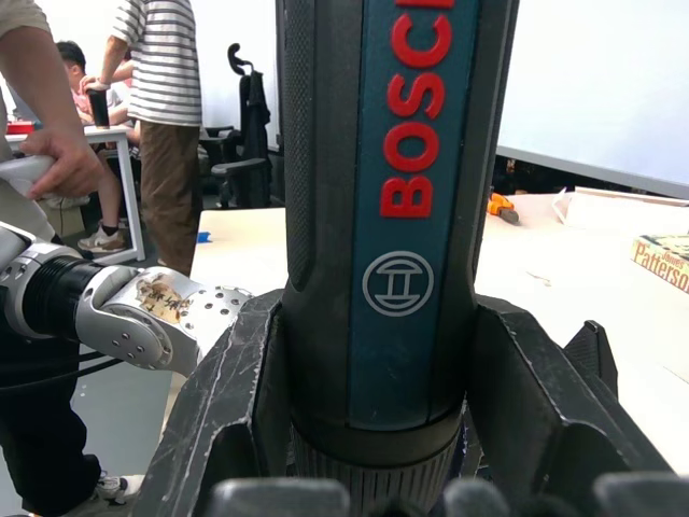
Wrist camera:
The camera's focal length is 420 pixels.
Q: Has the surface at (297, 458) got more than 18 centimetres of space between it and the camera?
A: No.
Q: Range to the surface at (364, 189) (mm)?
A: 63 millimetres.
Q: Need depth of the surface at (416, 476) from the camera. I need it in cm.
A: 8.4 centimetres.
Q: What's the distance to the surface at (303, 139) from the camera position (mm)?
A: 64 millimetres.
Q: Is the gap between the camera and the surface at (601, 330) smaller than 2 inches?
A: No.
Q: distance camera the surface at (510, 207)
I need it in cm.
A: 70.3 centimetres.
